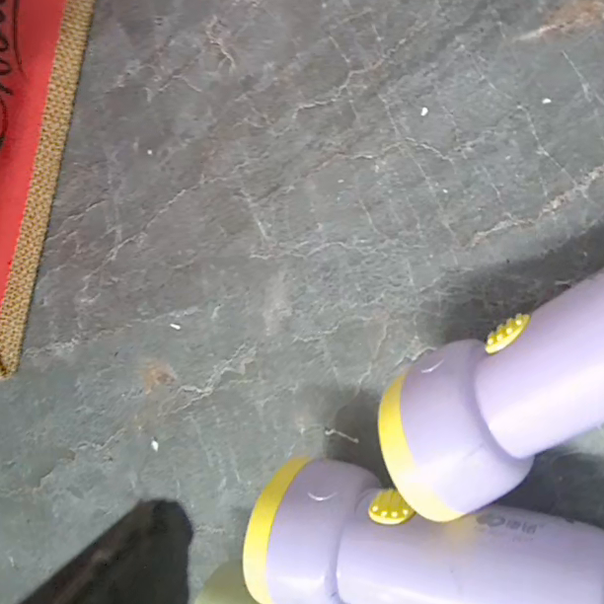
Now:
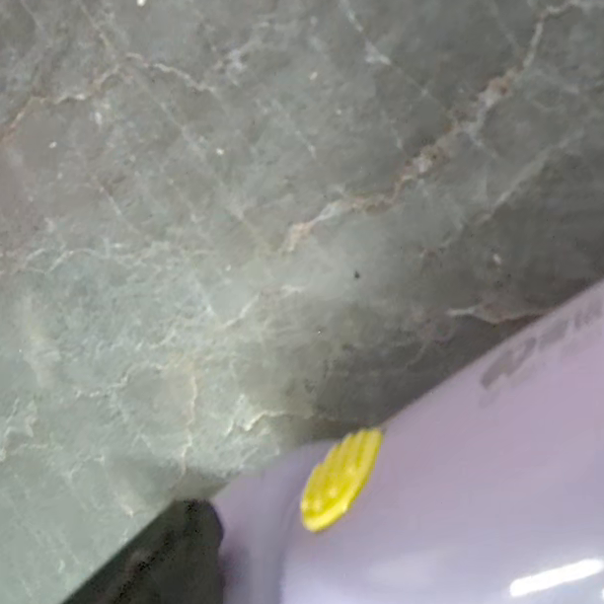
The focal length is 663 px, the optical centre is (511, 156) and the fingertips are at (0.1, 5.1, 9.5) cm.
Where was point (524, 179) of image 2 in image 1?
out of view
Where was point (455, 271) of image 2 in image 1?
[562, 260]
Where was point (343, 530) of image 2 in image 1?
[511, 350]
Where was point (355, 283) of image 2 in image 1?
[505, 266]
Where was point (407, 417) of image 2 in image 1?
[543, 307]
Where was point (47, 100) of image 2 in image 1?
[347, 156]
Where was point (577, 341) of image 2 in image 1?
out of view
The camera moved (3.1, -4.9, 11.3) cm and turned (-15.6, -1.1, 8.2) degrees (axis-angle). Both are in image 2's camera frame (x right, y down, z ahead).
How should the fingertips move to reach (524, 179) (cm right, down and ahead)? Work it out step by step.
In image 1: out of view, so can't triangulate
Depth by eye ~ 9.9 cm
Right of the camera = (x - centre x) * depth / focal length = (524 - 511) * 9.9 / 663 = 0.2 cm
Down from the camera = (y - centre y) * depth / focal length = (179 - 156) * 9.9 / 663 = 0.3 cm
Offset = (right, down, depth) - fingertips = (0.2, 0.3, 9.9) - (0.1, 5.1, 9.5) = (0.1, -4.8, 0.4) cm
Between the fingers? no
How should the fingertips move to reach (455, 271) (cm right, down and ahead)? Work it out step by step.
In image 1: (562, 260)
Lens distortion: small
Corrected for the turn = (562, 260) rotated by (15.6, 1.1, -8.2) degrees = (576, 70)
Shift in y = 70 - 271 = -201 px
Pixels from centre = 70 - 156 = -86 px
Depth = (focal length * move down - pixels from centre * move ahead) / shift = (663 * (-4.9) - (-86) * 11.3) / (-201) = (-3248.7 - (-971.8)) / (-201) = -2276.9 / (-201) = 11.3 cm
Right of the camera ~ -1.0 cm
Down from the camera ~ 1.8 cm
Offset = (right, down, depth) - fingertips = (-1.0, 1.8, 11.3) - (0.1, 5.1, 9.5) = (-1.1, -3.3, 1.8) cm
Between the fingers? no
